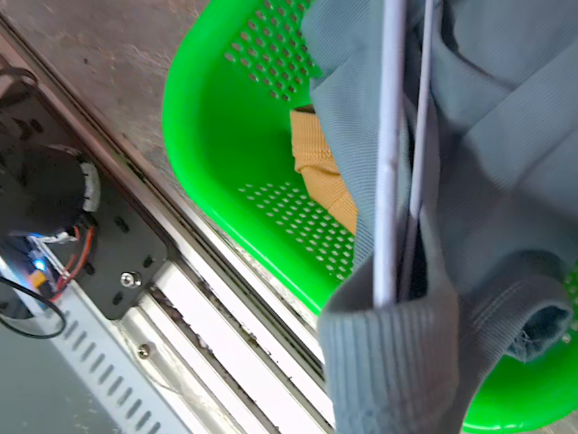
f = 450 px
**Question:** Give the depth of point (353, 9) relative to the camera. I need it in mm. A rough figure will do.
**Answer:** 244 millimeters

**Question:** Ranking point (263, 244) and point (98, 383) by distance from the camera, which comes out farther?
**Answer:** point (98, 383)

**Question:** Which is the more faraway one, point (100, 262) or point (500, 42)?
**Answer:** point (100, 262)

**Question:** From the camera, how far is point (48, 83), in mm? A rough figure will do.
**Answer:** 423 millimeters

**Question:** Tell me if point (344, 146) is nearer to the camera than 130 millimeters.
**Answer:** nope

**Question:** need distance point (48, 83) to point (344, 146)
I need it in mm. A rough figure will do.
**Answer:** 305 millimeters

